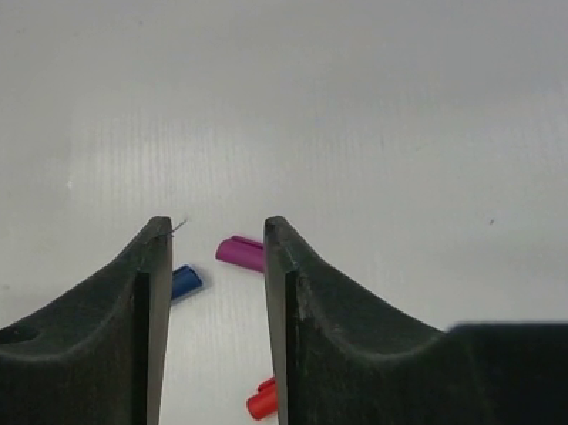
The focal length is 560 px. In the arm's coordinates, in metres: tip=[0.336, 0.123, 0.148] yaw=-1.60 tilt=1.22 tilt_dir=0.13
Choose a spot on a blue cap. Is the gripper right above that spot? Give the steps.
Blue cap: at (185, 282)
Going straight down, the gripper lands at: (330, 277)
Error right in the picture ≈ -0.073 m
Error up in the picture ≈ 0.000 m
Picture right, in the arm's axes = (cos(yaw), sin(yaw)) = (cos(-1.60), sin(-1.60)) = (-0.029, -1.000)
Picture up, in the arm's axes = (-sin(yaw), cos(yaw)) = (1.000, -0.029)
Move = error right × picture right + error up × picture up = -0.073 × (-0.029, -1.000) + 0.000 × (1.000, -0.029) = (0.002, 0.073) m
Goal = tip + move = (0.336, 0.123) + (0.002, 0.073) = (0.338, 0.196) m
Length of the move = √(0.002² + 0.073²) = 0.073 m
Lined up (within 0.02 m)? 0.073 ≥ 0.02, so no
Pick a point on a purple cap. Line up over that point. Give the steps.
Purple cap: at (238, 250)
Going straight down, the gripper lands at: (330, 277)
Error right in the picture ≈ -0.043 m
Error up in the picture ≈ 0.014 m
Picture right, in the arm's axes = (cos(yaw), sin(yaw)) = (cos(-1.60), sin(-1.60)) = (-0.029, -1.000)
Picture up, in the arm's axes = (-sin(yaw), cos(yaw)) = (1.000, -0.029)
Move = error right × picture right + error up × picture up = -0.043 × (-0.029, -1.000) + 0.014 × (1.000, -0.029) = (0.015, 0.043) m
Goal = tip + move = (0.336, 0.123) + (0.015, 0.043) = (0.351, 0.166) m
Length of the move = √(0.015² + 0.043²) = 0.046 m
Lined up before the move (within 0.02 m)? 0.046 ≥ 0.02, so no
